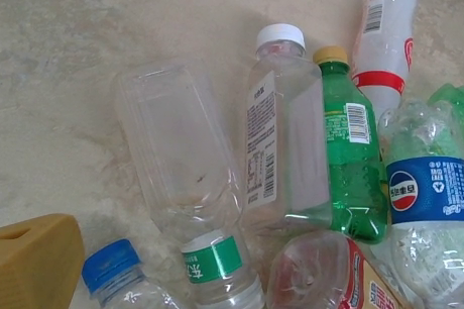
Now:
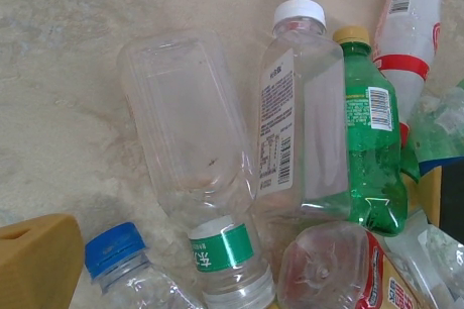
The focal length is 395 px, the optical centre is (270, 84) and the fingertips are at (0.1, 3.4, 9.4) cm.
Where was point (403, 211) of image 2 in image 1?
[384, 219]
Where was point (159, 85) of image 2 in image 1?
[150, 109]
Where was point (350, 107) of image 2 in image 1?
[330, 123]
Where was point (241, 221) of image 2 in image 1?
[230, 234]
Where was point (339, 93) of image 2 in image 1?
[318, 110]
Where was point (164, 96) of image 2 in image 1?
[155, 119]
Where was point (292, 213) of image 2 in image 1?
[277, 224]
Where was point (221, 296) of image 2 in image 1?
[213, 305]
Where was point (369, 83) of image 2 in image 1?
[348, 99]
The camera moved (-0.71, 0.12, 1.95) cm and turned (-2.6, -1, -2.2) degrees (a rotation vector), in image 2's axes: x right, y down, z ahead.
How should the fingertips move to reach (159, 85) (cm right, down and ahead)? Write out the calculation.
Same point in image 1: (150, 109)
Lens distortion: small
Without the rotation = (150, 109) rotated by (2.6, 1, 2.2) degrees = (157, 87)
Shift in x = 157 − 159 = -2 px, too small to triangulate
Depth ≈ 21.2 cm
Right of the camera = (x − centre x) × depth / focal length = (159 − 270) × 21.2 / 395 = -6.0 cm
Down from the camera = (y − centre y) × depth / focal length = (85 − 84) × 21.2 / 395 = 0.1 cm
From the fingertips = (right, down, depth) − fingertips = (-6.0, 0.1, 21.2) − (0.1, 3.4, 9.4) = (-6.1, -3.3, 11.8) cm
Would the fingertips close on that exact spot? no
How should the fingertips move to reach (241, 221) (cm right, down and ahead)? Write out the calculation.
Same point in image 1: (230, 234)
Lens distortion: small
Without the rotation = (230, 234) rotated by (2.6, 1, 2.2) degrees = (232, 212)
Shift in x = 232 − 241 = -9 px, too small to triangulate
Depth ≈ 21.9 cm
Right of the camera = (x − centre x) × depth / focal length = (241 − 270) × 21.9 / 395 = -1.6 cm
Down from the camera = (y − centre y) × depth / focal length = (221 − 84) × 21.9 / 395 = 7.6 cm
From the fingertips = (right, down, depth) − fingertips = (-1.6, 7.6, 21.9) − (0.1, 3.4, 9.4) = (-1.7, 4.2, 12.5) cm
Would the fingertips close on that exact spot? no
